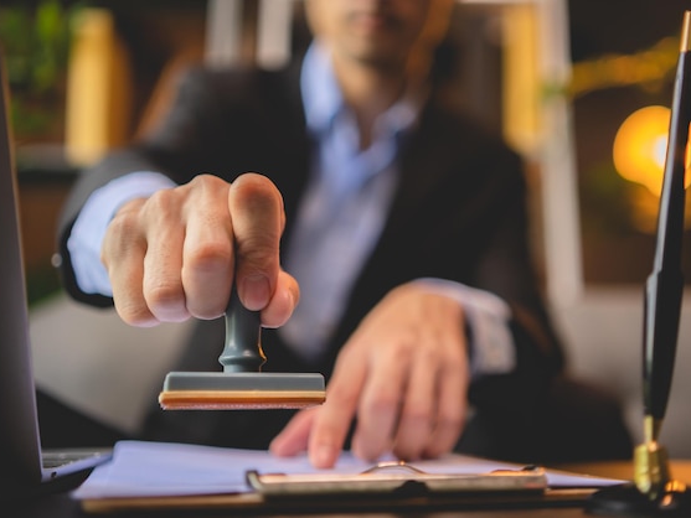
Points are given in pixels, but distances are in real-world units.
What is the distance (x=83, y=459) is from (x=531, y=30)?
1.44 metres

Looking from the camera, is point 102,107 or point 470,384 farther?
point 102,107

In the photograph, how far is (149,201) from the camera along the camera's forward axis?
283mm

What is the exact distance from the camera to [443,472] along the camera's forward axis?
1.07 ft

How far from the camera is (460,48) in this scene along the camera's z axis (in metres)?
1.55

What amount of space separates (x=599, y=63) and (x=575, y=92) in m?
0.08

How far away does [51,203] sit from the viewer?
154 cm

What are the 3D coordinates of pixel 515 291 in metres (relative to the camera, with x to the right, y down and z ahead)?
(0.20, 0.04, 0.87)

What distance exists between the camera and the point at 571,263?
146 centimetres

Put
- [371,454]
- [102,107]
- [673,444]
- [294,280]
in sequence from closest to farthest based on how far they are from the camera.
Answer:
1. [294,280]
2. [371,454]
3. [673,444]
4. [102,107]

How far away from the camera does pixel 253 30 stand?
157cm

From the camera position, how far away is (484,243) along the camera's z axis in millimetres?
953

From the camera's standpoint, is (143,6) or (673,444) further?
(143,6)

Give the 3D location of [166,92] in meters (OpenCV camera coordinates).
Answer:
(-0.37, -0.34, 1.52)

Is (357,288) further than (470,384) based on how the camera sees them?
Yes

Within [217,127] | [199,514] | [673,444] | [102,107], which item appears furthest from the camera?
[102,107]

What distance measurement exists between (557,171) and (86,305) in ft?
4.23

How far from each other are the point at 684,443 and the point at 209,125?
0.76m

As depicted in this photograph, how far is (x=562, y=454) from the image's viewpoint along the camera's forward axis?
697 mm

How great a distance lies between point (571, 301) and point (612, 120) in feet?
1.44

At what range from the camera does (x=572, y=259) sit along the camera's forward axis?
146 cm

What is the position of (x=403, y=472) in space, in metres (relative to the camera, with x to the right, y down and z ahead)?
(0.02, 0.09, 0.31)

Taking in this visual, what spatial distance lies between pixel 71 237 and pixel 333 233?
0.57 meters
